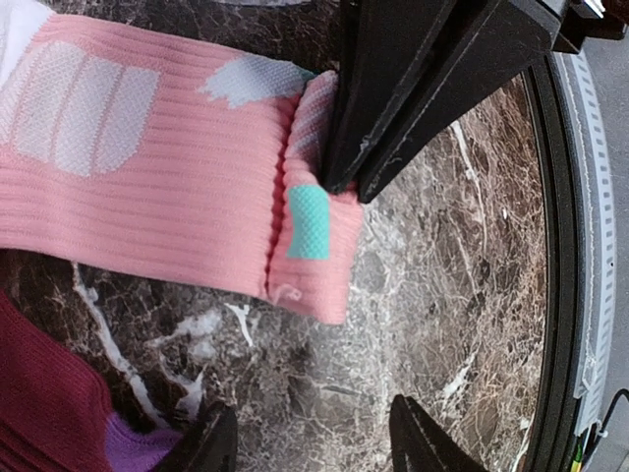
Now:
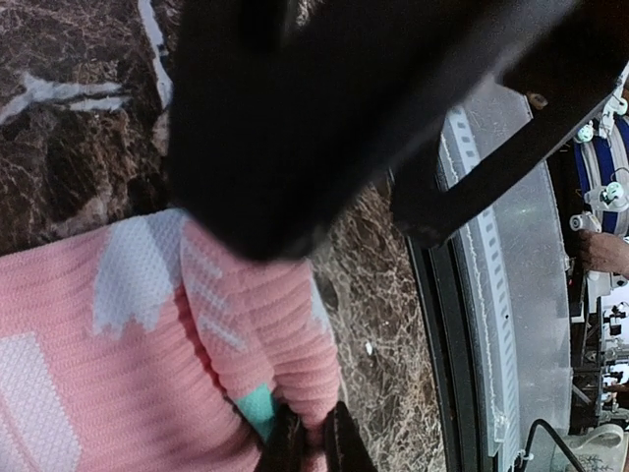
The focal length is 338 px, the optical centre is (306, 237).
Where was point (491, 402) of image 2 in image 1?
[587, 335]
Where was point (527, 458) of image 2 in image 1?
[601, 434]
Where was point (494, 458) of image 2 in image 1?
[577, 402]
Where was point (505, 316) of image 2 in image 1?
[610, 264]
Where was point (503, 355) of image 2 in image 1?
[603, 300]
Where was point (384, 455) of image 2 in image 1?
[501, 314]
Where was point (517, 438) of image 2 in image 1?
[599, 401]
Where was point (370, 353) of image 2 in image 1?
[505, 218]
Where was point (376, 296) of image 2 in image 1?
[513, 180]
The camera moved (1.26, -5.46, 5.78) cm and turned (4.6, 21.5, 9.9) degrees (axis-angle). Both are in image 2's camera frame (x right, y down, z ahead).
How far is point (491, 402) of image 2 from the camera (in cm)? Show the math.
Same point in image 1: (587, 335)
Lens distortion: too large to triangulate
Depth ≈ 19.4 cm
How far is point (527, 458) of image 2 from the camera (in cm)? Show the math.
Same point in image 1: (601, 434)
Lens distortion: too large to triangulate
Depth ≈ 24.9 cm
